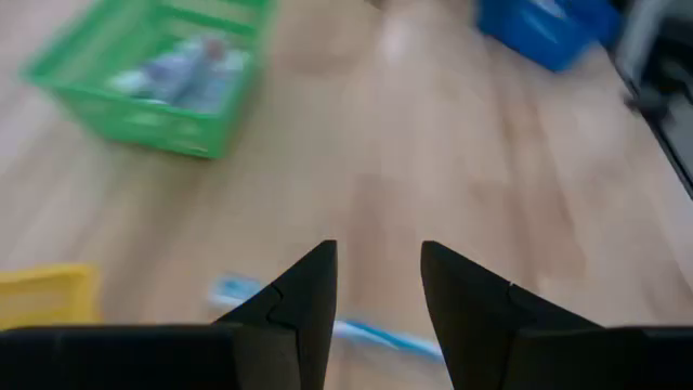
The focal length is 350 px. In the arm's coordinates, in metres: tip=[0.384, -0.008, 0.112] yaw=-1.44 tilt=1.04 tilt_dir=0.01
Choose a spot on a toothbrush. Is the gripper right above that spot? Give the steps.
Toothbrush: at (368, 335)
Where the gripper would land: (325, 358)
Offset right in the picture ≈ 0.024 m
Offset up in the picture ≈ 0.011 m
Picture right, in the arm's axes = (cos(yaw), sin(yaw)) = (cos(-1.44), sin(-1.44)) = (0.130, -0.991)
Picture up, in the arm's axes = (-sin(yaw), cos(yaw)) = (0.991, 0.130)
Move = offset right × picture right + offset up × picture up = 0.024 × (0.130, -0.991) + 0.011 × (0.991, 0.130) = (0.014, -0.022) m
Goal = tip + move = (0.384, -0.008) + (0.014, -0.022) = (0.398, -0.030) m
Distance to move = √(0.014² + (-0.022)²) = 0.026 m
Lined up (within 0.02 m)? 0.026 ≥ 0.02, so no
